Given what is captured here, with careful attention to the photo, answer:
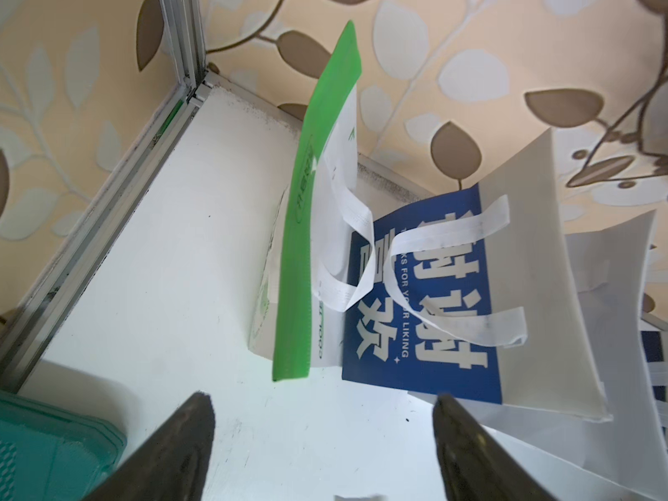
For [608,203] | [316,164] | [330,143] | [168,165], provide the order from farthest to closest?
1. [608,203]
2. [168,165]
3. [330,143]
4. [316,164]

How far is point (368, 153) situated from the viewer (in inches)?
19.82

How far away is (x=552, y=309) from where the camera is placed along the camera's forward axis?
196 millimetres

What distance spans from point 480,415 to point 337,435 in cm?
17.2

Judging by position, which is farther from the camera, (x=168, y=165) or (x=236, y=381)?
(x=168, y=165)

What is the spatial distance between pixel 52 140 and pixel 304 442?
421 millimetres

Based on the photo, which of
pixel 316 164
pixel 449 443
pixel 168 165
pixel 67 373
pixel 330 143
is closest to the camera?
pixel 449 443

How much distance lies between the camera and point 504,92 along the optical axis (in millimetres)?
350

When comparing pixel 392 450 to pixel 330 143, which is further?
pixel 392 450

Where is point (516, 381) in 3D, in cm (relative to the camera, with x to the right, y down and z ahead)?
(13.6, 9.2, 21.6)

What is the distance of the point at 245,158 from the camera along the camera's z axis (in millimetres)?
412

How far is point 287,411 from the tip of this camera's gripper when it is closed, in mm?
292

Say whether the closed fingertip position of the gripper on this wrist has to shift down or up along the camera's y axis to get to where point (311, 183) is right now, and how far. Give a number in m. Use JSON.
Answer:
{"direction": "up", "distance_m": 0.086}

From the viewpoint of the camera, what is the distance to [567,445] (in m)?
0.269

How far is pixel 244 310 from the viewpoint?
14.18 inches

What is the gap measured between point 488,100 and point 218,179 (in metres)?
0.370

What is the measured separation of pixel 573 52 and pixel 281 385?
0.473 m

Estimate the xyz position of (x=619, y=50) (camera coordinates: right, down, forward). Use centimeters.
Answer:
(27.9, -18.4, 28.6)

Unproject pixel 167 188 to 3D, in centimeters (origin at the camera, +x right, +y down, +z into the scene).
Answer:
(-22.4, -7.9, 36.6)

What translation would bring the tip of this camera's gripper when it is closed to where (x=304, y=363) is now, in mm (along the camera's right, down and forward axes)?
(-10, -1, 34)

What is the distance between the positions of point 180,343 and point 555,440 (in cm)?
40.2

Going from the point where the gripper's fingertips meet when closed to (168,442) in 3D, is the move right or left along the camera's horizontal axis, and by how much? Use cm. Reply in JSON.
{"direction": "left", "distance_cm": 3.9}

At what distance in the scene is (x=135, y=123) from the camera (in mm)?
386

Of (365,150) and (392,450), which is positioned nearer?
(392,450)

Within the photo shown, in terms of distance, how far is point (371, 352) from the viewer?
32.9 cm

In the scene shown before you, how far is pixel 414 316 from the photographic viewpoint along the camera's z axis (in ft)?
0.993

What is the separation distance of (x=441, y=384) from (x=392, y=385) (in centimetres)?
5.4
